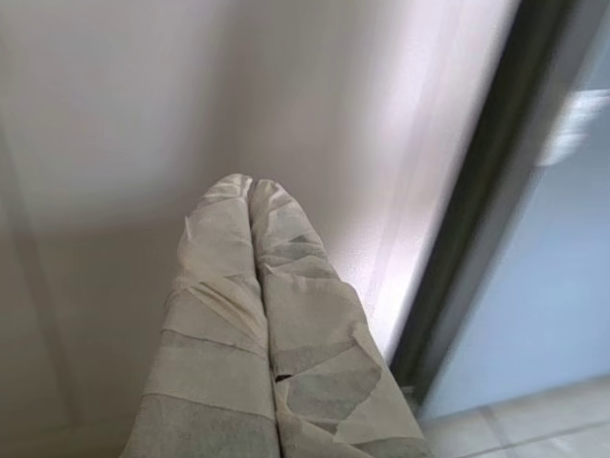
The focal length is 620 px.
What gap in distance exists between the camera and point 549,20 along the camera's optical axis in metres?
0.686

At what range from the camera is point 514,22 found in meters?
0.704

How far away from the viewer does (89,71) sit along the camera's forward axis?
0.541 m

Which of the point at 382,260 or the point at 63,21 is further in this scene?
the point at 382,260

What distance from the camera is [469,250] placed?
88.4 cm

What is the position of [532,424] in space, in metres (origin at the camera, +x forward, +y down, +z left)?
(1.165, 0.337, -0.382)

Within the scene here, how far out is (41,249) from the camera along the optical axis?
66.5 cm

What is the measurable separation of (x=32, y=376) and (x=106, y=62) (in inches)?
19.34

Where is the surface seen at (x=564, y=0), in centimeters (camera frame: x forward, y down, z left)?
(66.7, -22.2, -24.6)

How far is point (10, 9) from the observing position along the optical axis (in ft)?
1.563

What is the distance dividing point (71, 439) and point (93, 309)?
329mm

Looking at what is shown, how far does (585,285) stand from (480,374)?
219 millimetres

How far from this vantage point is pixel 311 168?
2.385 feet

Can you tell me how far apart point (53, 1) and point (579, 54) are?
0.492 metres

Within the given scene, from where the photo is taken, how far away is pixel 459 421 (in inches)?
45.32

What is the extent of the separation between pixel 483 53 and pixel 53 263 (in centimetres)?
51.9

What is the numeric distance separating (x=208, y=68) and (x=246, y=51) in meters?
0.039

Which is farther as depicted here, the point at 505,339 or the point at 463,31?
the point at 505,339

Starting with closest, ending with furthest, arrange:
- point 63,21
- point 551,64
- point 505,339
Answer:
point 63,21 → point 551,64 → point 505,339

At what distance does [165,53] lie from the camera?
1.832ft

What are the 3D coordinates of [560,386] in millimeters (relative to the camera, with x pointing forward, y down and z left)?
(1218, 282, -445)

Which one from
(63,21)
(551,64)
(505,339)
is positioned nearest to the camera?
(63,21)

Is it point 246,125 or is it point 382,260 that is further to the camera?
point 382,260
